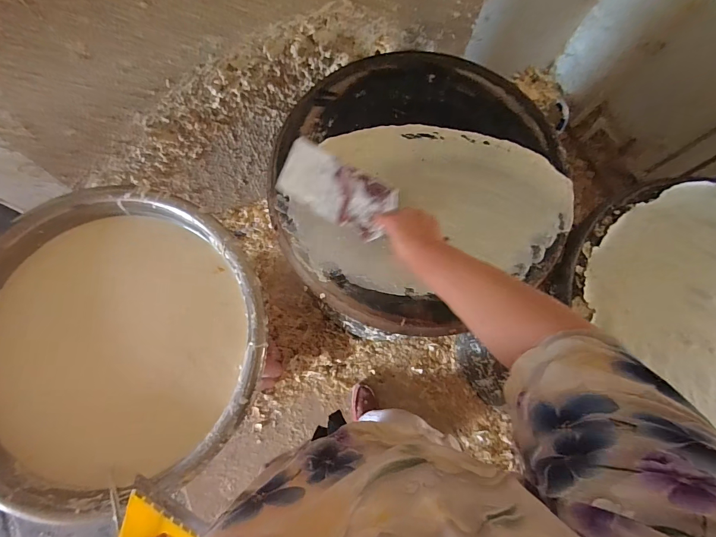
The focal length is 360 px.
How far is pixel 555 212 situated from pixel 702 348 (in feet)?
1.096

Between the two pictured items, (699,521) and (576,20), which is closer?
(699,521)

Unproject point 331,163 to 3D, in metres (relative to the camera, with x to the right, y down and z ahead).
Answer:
(-0.049, -0.187, 0.653)

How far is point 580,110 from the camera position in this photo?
1.521 meters

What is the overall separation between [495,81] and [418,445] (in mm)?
693

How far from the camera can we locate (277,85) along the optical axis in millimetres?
948

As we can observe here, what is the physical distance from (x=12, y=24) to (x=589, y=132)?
69.19 inches

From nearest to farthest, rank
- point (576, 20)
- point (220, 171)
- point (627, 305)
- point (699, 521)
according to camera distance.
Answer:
point (699, 521) < point (627, 305) < point (220, 171) < point (576, 20)

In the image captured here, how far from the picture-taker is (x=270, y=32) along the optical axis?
31.80 inches

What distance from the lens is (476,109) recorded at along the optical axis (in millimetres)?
736

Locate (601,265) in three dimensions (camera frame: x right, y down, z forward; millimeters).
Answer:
(450, -4, 689)

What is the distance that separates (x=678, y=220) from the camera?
688 millimetres

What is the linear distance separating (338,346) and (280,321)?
22.7 cm

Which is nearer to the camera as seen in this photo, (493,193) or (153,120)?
(493,193)

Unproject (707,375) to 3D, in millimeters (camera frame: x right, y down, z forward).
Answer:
(594, 184, 630)

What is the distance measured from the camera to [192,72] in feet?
2.631

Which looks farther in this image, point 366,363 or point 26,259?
point 366,363

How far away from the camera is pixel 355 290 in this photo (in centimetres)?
66.5

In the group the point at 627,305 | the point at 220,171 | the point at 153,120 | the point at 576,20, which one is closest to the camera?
the point at 627,305

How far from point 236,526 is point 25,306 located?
0.713 m

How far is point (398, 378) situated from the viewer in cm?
130.1

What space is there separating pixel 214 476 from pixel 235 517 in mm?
1115

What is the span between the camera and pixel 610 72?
53.82 inches
